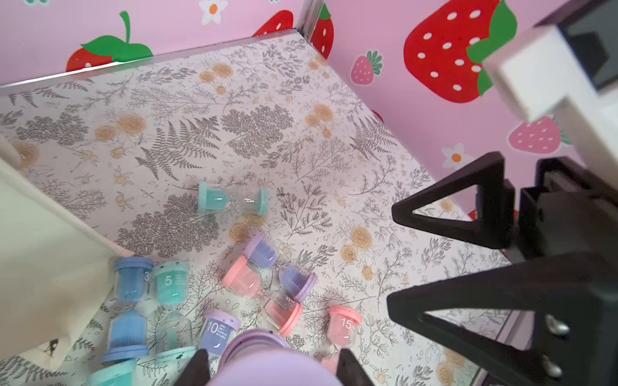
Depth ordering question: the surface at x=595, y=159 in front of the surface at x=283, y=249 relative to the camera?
Yes
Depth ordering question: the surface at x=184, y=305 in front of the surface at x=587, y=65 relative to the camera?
No
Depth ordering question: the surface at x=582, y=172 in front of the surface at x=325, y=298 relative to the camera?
Yes
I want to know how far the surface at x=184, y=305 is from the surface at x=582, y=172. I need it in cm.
36.2 centimetres
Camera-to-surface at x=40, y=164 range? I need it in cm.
33.0 centimetres
